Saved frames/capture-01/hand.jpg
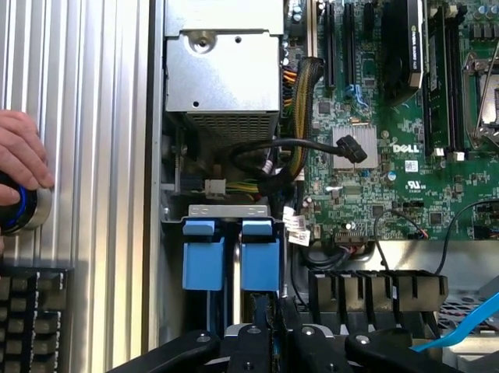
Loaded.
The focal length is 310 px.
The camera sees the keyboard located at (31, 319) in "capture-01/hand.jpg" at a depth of 11.6 inches.
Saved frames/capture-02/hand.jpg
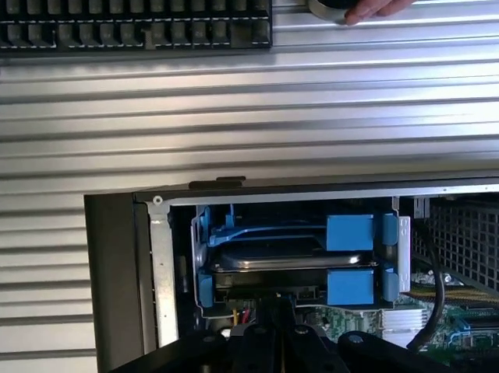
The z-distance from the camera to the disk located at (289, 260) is 7.2 inches.
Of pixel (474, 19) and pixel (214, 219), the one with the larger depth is pixel (474, 19).
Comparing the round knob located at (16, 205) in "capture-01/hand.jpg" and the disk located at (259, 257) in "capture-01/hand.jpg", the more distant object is the round knob.
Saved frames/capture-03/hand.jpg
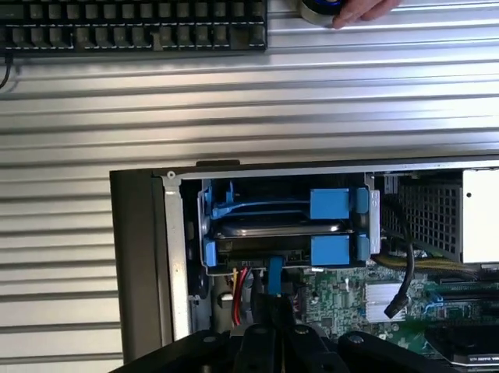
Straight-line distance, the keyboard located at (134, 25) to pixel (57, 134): 6.2 inches.
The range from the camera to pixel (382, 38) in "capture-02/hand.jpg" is 12.8 inches.
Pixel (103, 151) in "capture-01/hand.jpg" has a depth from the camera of 13.4 inches.
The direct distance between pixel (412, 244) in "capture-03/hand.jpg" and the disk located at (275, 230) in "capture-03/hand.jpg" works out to 5.1 inches.
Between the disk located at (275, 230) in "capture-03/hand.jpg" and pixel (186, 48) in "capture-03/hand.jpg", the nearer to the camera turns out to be the disk located at (275, 230) in "capture-03/hand.jpg".
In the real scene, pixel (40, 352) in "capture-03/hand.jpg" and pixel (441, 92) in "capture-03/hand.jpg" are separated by 23.2 inches, point to point.
